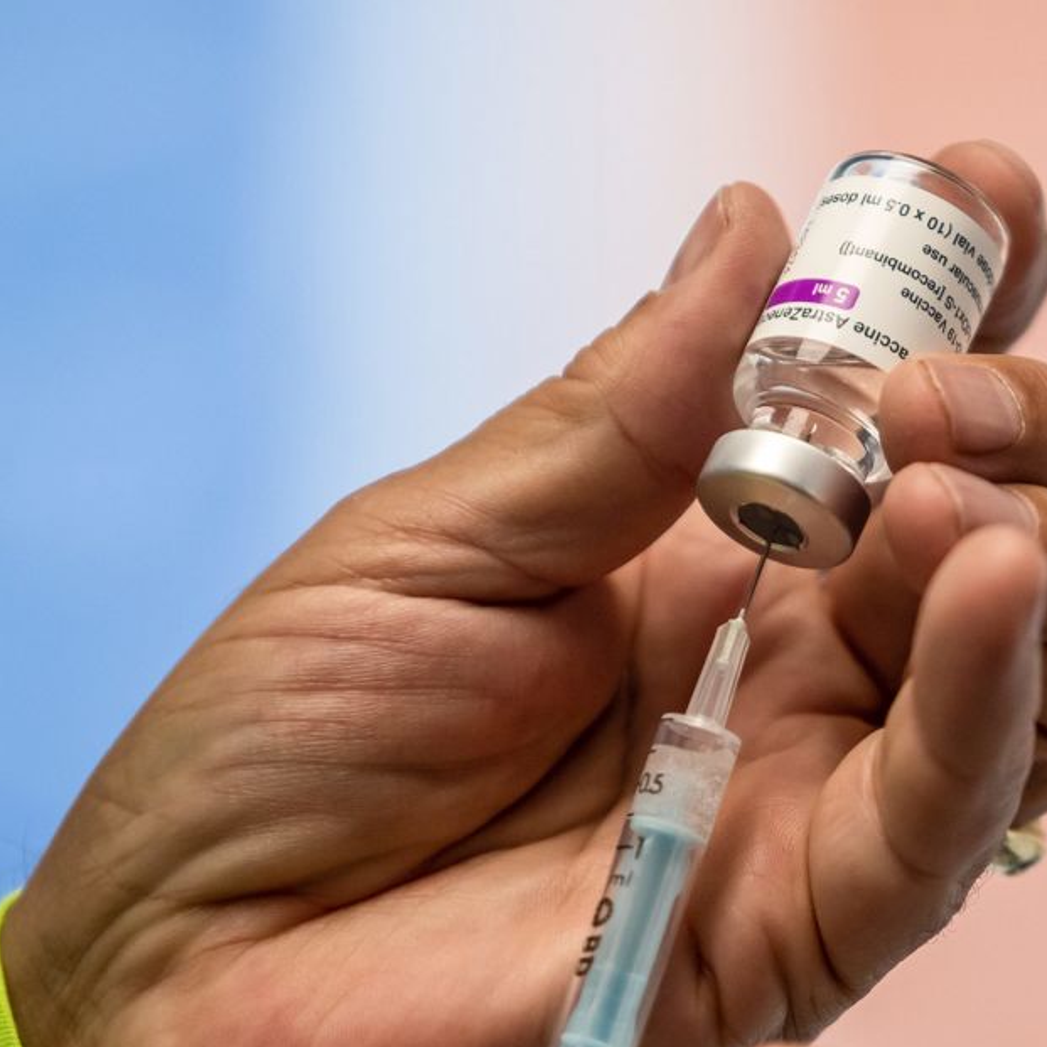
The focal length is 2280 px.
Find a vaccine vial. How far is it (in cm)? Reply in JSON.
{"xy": [842, 349], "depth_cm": 25.1}
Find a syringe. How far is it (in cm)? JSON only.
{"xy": [628, 950], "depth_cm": 24.3}
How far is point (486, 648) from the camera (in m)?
0.28
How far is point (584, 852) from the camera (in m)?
0.28
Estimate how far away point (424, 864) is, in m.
0.28
